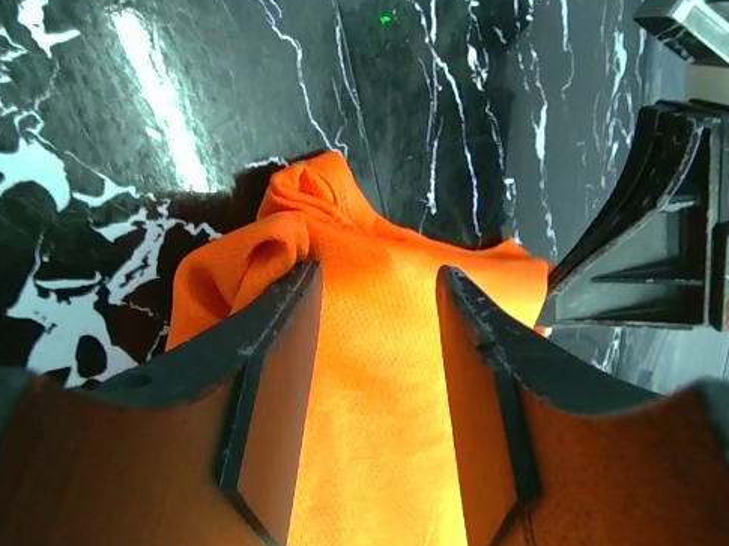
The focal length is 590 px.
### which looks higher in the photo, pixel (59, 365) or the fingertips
The fingertips

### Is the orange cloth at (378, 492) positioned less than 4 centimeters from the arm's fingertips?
No

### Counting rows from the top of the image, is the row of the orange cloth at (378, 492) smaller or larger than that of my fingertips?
Larger

